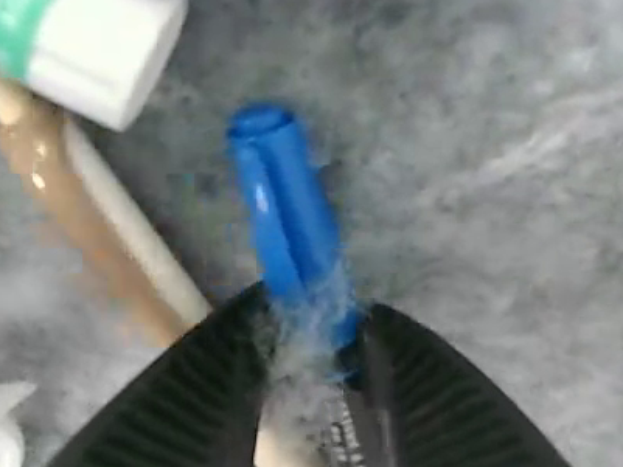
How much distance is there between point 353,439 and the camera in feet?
0.414

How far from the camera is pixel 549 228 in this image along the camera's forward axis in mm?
112

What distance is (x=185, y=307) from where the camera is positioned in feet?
0.420

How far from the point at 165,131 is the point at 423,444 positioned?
0.062 m

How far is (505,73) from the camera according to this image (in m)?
0.100

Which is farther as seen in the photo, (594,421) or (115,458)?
(594,421)

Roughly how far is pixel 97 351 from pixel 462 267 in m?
0.071

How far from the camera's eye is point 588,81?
99mm

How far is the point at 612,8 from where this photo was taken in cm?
9.3

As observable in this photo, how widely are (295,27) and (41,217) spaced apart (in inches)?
2.22

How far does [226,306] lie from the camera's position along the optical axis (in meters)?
0.121

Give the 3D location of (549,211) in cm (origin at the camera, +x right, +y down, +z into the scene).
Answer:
(3.8, -0.3, 11.0)

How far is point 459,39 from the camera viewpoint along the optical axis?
3.89 inches

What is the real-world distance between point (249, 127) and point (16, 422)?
3.48 inches

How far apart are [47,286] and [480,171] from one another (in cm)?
8.0

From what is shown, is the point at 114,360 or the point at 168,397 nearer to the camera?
the point at 168,397

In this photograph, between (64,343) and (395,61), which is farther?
(64,343)

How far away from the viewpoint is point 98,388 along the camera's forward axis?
14.4 centimetres

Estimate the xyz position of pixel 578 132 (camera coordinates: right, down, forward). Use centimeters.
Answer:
(4.1, -1.5, 10.4)

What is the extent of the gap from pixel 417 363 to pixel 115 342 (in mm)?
60

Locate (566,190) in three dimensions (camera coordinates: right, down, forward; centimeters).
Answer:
(4.0, -0.7, 10.8)
